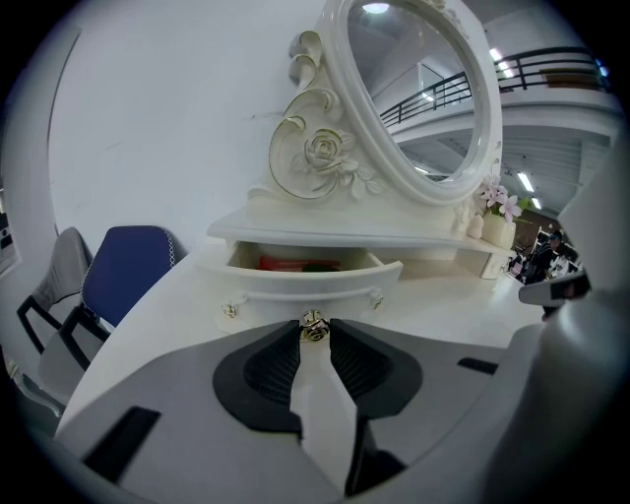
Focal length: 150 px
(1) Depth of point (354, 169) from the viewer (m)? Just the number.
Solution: 0.229
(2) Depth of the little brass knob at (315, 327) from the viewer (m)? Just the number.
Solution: 0.103
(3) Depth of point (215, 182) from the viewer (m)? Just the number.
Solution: 0.235
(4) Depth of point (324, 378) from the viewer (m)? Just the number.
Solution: 0.102
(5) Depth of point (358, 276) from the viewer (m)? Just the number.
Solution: 0.107
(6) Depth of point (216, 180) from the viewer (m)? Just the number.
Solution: 0.234
